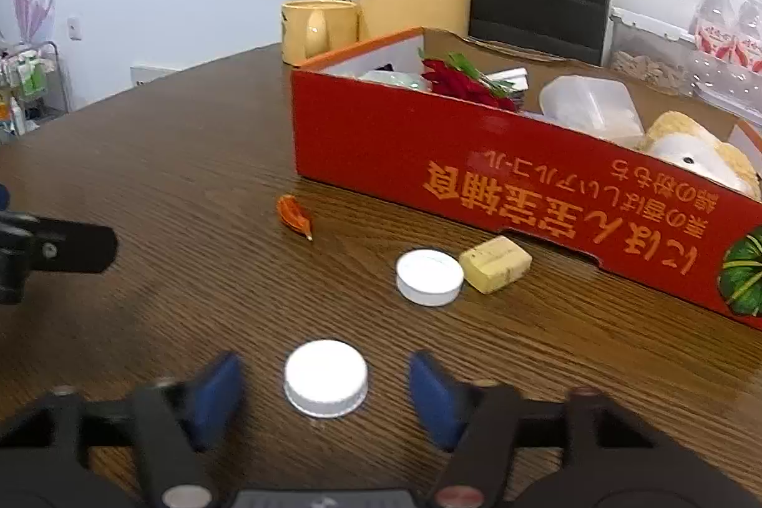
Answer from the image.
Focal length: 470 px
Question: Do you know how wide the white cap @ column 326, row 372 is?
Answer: 2.9 centimetres

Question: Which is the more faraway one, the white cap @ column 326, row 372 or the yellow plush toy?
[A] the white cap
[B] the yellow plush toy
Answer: [B]

